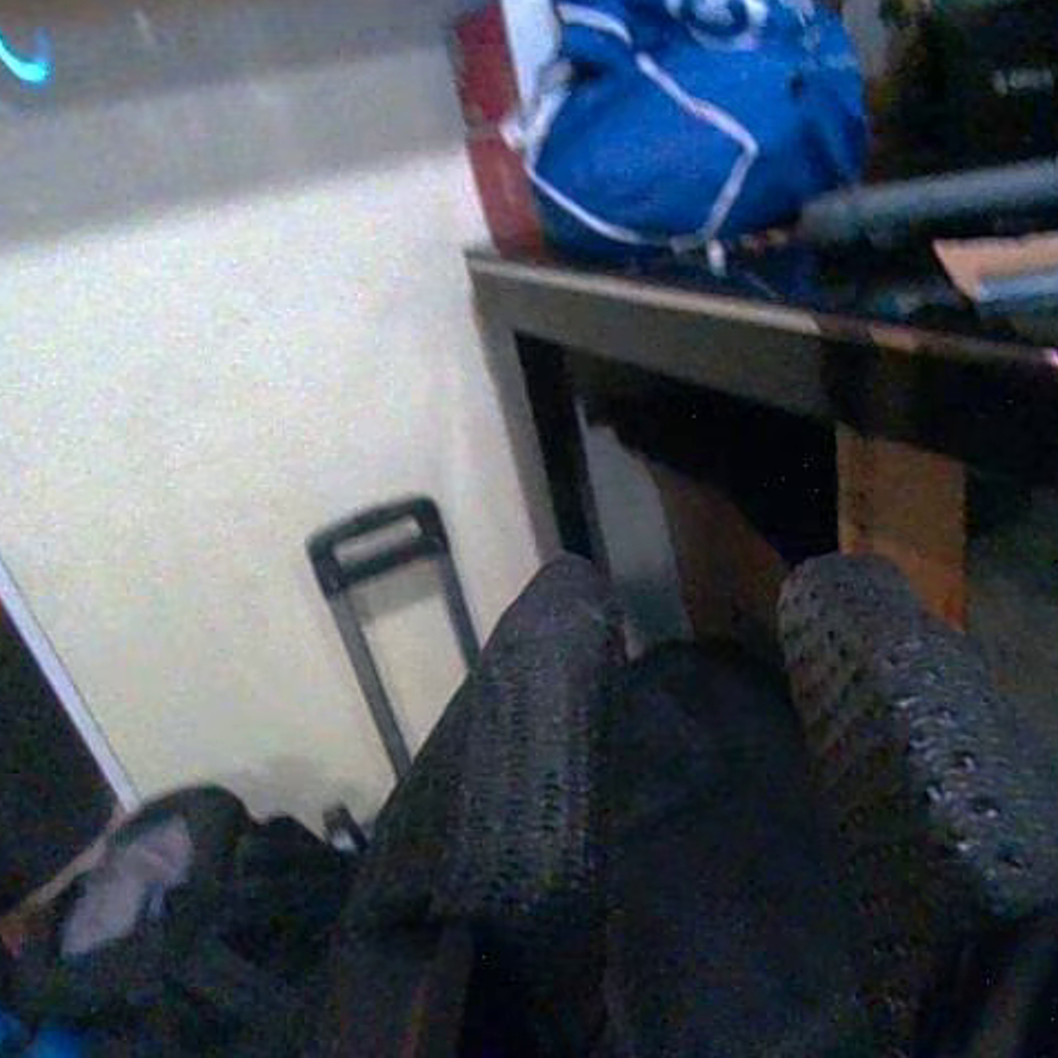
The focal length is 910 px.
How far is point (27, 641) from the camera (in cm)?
87.6
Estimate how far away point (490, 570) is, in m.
1.09
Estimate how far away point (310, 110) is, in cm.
86.5
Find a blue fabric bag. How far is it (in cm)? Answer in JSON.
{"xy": [692, 114], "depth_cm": 66.3}
